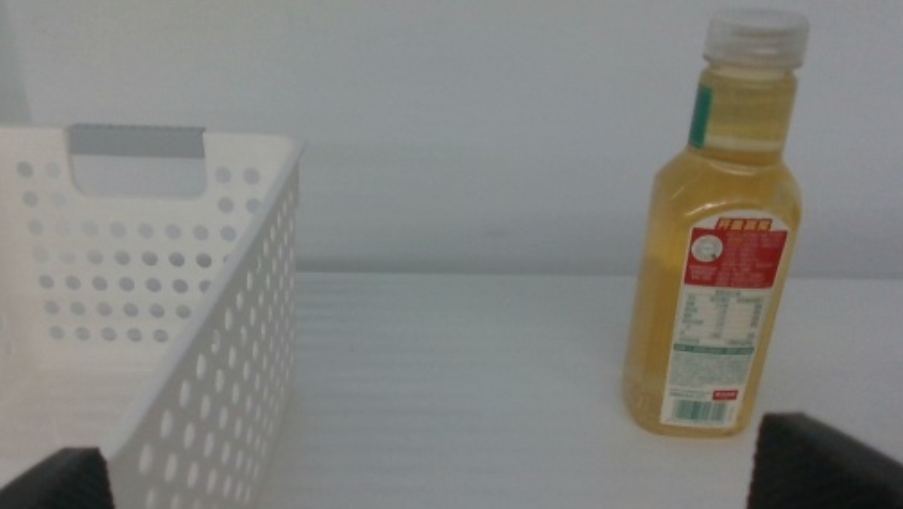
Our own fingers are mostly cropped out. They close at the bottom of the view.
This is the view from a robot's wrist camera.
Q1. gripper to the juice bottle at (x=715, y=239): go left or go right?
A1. The juice bottle at (x=715, y=239)? right.

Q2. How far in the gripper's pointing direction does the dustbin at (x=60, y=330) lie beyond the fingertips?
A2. Something like 31.6 cm.

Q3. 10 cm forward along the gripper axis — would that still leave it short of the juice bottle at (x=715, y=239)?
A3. Yes.

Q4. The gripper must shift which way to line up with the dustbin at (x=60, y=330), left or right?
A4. It's left for the dustbin at (x=60, y=330).

